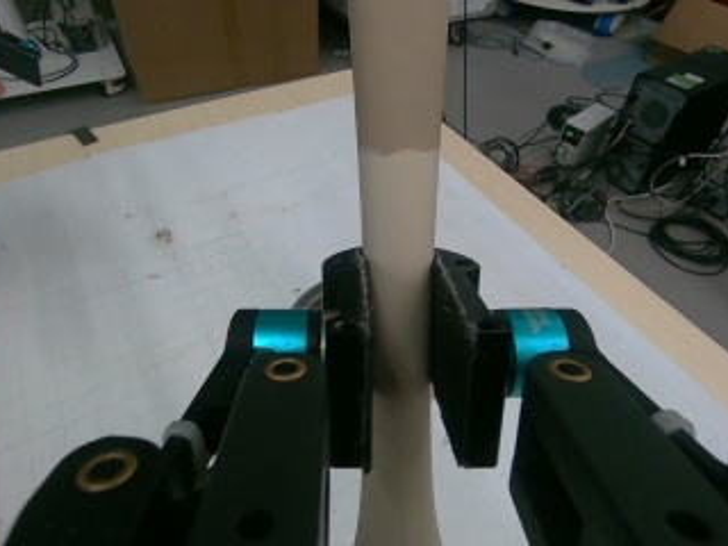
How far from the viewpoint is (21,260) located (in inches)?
18.22

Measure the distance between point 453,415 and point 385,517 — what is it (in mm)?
59

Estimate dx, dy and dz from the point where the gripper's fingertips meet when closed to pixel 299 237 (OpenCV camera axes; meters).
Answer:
(-0.071, -0.044, 0.391)

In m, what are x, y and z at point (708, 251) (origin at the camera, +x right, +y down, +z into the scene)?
(1.025, -0.064, 1.501)

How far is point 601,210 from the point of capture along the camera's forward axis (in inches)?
62.90

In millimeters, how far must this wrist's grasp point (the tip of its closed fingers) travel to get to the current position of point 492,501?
272

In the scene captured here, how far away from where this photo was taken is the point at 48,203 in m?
0.520

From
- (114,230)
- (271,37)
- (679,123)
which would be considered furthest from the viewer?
(271,37)

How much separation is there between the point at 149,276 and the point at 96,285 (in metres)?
0.047

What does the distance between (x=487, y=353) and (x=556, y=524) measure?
0.96 inches

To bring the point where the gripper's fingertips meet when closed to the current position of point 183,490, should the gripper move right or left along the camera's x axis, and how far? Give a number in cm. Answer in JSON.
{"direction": "left", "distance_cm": 2.7}

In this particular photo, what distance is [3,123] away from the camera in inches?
69.41

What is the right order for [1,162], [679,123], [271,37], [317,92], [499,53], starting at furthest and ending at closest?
[499,53]
[271,37]
[679,123]
[317,92]
[1,162]

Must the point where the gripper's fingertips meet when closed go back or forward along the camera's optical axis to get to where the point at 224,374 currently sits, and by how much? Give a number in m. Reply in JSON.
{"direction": "back", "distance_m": 0.034}

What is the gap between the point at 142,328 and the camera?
41.8cm

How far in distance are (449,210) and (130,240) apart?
0.336 meters

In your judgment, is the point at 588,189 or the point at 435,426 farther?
the point at 588,189

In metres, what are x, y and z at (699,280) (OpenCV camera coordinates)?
(0.954, 0.023, 1.434)

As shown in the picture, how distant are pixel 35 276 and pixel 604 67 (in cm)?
260.6

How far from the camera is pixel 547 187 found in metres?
1.677

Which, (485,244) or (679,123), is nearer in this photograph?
(485,244)

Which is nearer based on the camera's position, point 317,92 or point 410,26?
point 410,26

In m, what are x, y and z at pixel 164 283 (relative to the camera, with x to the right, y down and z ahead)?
(-0.186, 0.010, 0.453)

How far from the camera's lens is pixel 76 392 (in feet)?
1.227

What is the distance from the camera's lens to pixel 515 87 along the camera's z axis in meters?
2.205

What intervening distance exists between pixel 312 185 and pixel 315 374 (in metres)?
0.510

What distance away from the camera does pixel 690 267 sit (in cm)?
146.9
